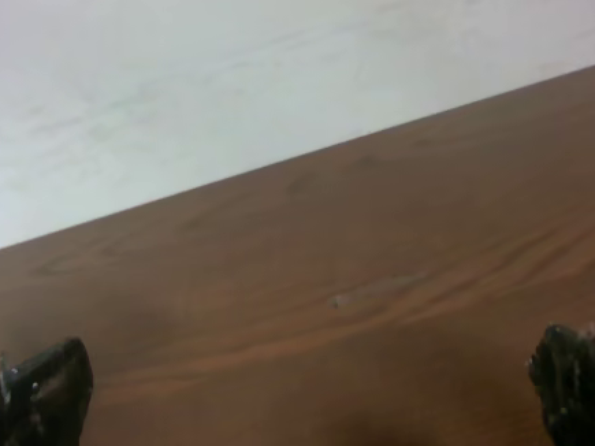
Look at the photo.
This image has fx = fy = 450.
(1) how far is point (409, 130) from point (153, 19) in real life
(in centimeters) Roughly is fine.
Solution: 34
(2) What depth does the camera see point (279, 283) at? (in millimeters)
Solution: 394
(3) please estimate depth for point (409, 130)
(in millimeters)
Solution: 576
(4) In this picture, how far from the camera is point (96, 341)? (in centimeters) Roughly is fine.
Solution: 40
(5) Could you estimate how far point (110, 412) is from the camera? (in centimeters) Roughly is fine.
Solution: 33
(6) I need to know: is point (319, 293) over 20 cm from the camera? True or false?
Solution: True.
